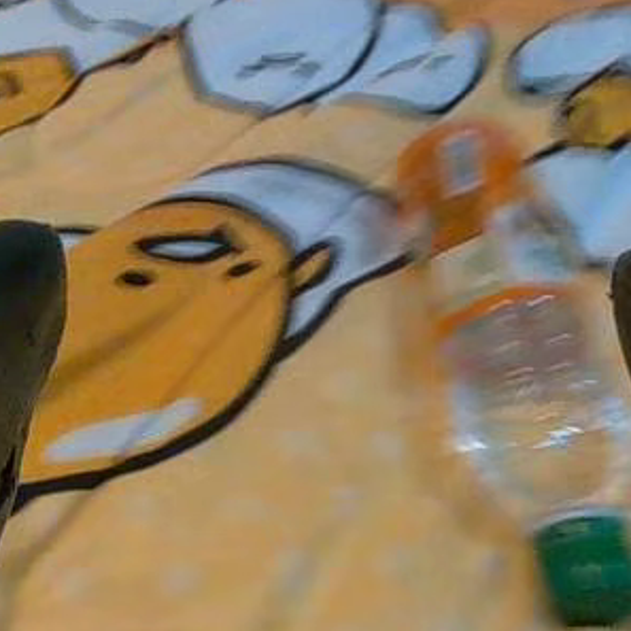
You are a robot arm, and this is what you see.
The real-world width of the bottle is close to 5cm.
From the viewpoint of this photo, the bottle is 27cm away.
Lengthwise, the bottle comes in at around 18cm.
